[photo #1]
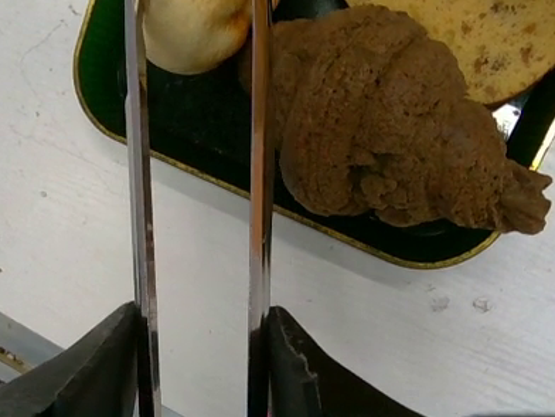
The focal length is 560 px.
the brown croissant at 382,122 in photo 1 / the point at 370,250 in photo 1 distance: 6 centimeters.
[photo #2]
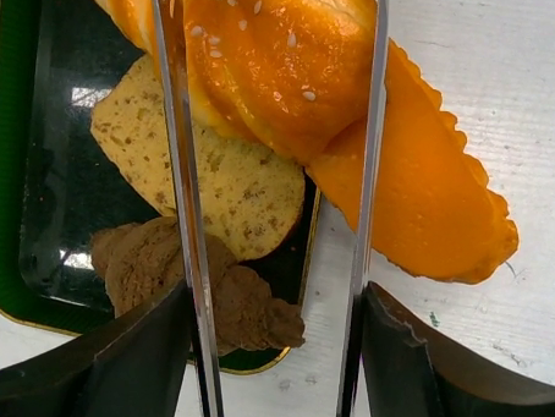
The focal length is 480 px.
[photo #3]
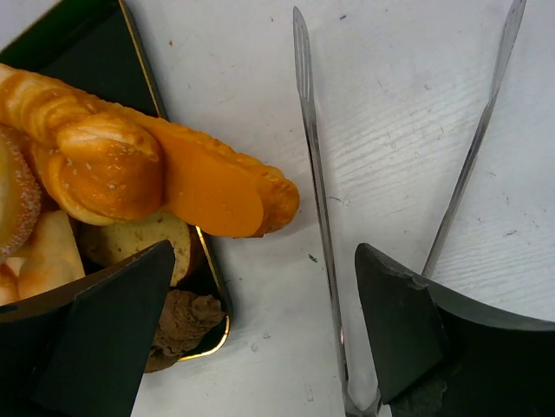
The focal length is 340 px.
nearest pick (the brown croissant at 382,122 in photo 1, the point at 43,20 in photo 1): The brown croissant at 382,122 in photo 1.
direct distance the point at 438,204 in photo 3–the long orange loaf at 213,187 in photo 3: 14 centimeters.
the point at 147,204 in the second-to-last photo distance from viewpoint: 26 centimeters.
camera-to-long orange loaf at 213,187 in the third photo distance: 20 centimeters.
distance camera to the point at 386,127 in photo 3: 22 centimeters.
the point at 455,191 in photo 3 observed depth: 21 centimeters.
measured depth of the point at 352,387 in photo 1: 9 centimeters.
